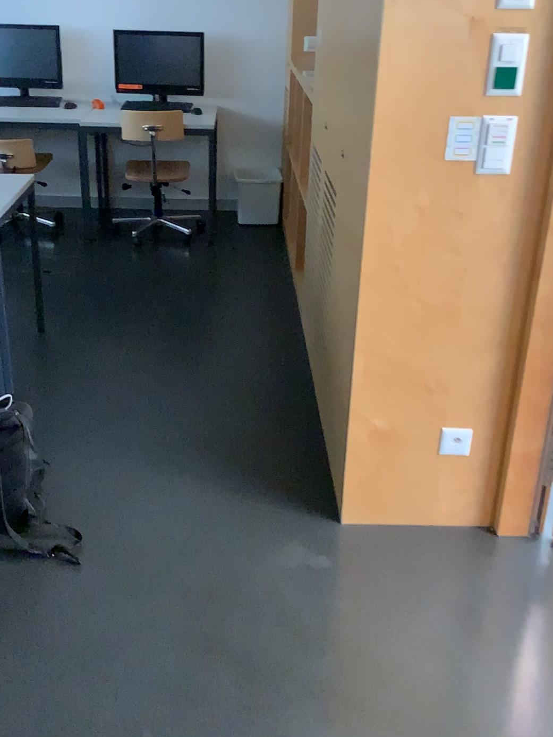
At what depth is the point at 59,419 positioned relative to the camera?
3.17m

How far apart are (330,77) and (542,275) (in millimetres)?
1268

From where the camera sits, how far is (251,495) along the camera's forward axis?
2.78 m

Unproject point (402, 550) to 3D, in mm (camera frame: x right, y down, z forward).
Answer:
(369, 534, 2543)

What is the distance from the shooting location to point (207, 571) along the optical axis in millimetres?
2421

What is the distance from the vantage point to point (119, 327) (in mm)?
3970

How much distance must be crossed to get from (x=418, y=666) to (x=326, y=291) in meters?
1.43

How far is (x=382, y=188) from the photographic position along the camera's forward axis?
2.21 m

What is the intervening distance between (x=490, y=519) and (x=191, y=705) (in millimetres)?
1107

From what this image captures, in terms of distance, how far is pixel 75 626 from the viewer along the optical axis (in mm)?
2193

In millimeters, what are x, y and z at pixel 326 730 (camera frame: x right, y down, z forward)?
(111, 803, 1945)

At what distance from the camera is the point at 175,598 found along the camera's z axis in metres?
2.31

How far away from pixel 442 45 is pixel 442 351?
0.83 meters

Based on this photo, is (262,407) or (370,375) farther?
(262,407)

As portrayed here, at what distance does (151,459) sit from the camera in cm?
294

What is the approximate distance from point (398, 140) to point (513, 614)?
4.22 feet

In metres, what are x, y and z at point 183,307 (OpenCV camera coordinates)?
(-0.47, -0.30, 4.23)

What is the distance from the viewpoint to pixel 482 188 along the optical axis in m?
2.21

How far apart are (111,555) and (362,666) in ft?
2.59
